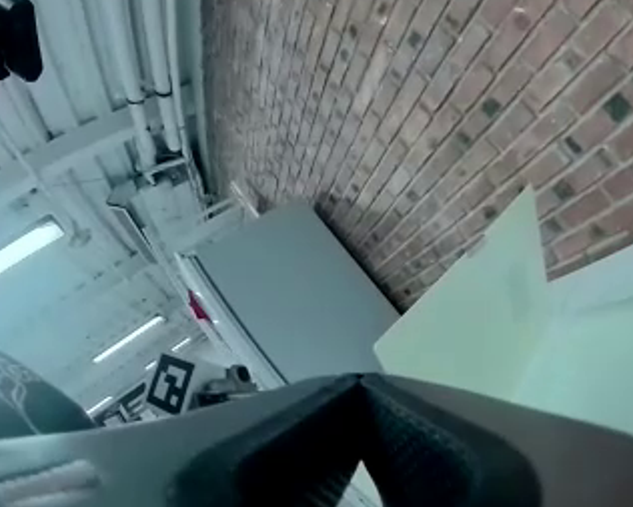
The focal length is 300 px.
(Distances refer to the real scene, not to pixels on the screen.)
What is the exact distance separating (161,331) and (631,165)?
4.92 metres

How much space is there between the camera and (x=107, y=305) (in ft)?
11.19

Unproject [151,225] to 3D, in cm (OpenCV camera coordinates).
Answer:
(-150.3, -23.3, 262.7)

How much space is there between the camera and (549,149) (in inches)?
18.54

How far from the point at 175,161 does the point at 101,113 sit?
0.60m

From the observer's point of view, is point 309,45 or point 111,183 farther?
point 111,183

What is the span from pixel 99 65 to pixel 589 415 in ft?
7.78

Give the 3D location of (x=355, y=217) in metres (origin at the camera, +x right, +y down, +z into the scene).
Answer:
(0.149, -0.138, 1.152)

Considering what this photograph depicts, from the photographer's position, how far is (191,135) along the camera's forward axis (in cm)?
226.5

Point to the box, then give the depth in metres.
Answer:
[607, 335], 0.320 metres

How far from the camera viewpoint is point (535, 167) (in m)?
0.52

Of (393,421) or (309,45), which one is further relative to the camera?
(309,45)

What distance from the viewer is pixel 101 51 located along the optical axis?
136.0 centimetres

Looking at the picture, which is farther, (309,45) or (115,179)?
(115,179)

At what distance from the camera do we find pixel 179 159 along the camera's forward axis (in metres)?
2.07

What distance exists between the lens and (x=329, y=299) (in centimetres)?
111.0

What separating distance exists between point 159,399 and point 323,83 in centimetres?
93.1

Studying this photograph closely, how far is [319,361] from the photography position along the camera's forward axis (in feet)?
3.33
